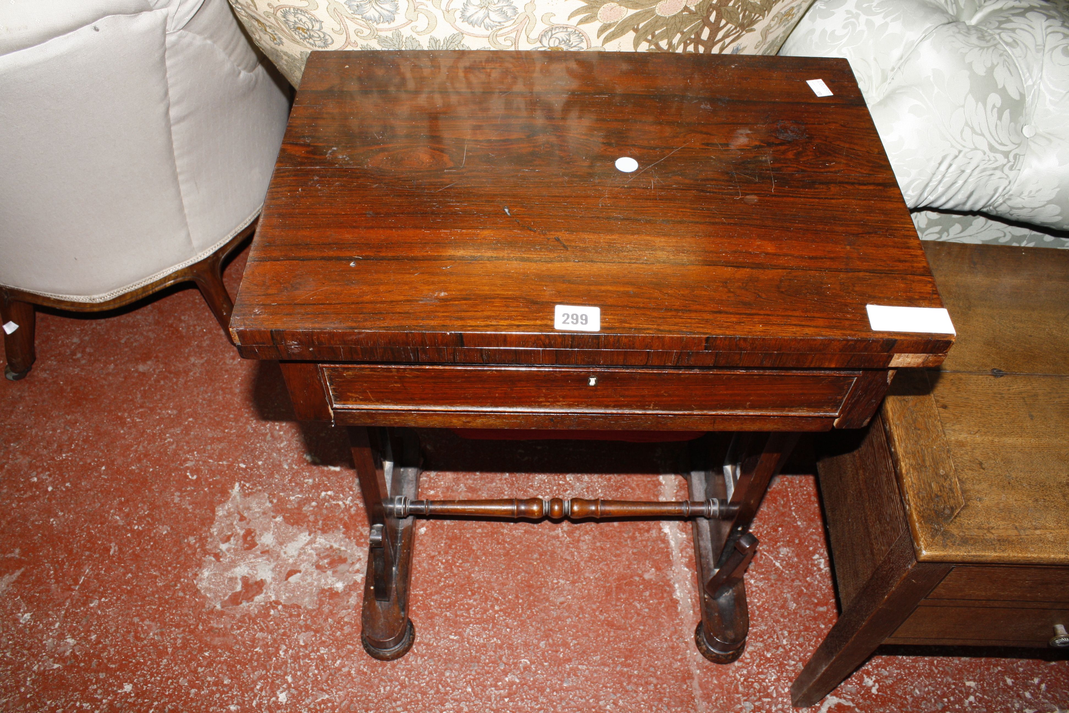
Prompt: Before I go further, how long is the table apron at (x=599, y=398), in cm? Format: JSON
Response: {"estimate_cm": 48.0}

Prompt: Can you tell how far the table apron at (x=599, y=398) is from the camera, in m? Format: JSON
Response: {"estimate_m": 0.779}

